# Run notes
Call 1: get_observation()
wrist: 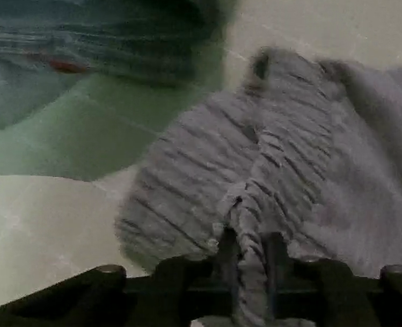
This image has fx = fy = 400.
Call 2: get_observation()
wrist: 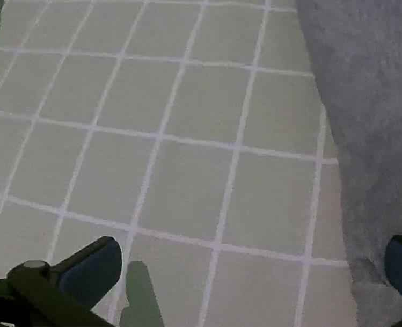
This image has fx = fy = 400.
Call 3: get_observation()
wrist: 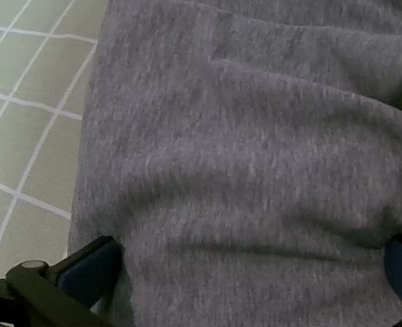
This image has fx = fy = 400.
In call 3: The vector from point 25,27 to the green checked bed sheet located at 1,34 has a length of 2cm.
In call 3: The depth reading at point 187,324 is 13cm.
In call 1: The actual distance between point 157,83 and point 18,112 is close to 10cm.
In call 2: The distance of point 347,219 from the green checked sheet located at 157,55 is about 13cm.
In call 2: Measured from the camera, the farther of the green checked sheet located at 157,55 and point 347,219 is the green checked sheet located at 157,55.
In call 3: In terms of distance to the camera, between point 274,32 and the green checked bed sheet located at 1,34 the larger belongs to the green checked bed sheet located at 1,34.
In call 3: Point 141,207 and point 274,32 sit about 9cm from each other.
